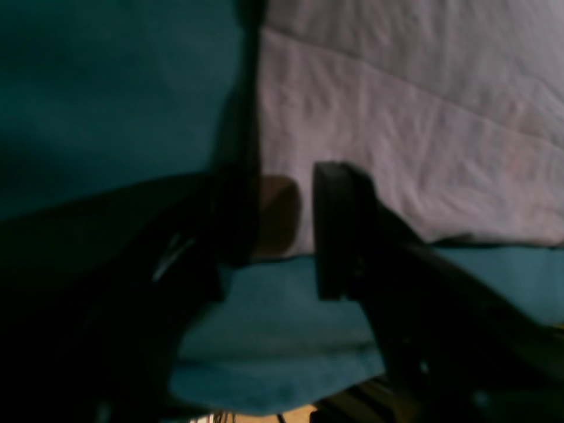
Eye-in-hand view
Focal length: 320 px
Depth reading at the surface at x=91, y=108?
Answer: 3.8 inches.
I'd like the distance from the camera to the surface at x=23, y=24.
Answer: 3.5 inches.
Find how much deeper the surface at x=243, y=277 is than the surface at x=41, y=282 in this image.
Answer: 1.1 inches.
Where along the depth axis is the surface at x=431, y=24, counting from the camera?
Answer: 6.9 inches.
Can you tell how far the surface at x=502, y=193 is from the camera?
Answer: 7.4 inches.
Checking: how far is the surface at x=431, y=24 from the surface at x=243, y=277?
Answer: 6.8 inches.
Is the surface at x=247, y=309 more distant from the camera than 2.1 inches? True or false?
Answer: True.
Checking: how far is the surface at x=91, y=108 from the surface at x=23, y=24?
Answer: 1.0 inches.
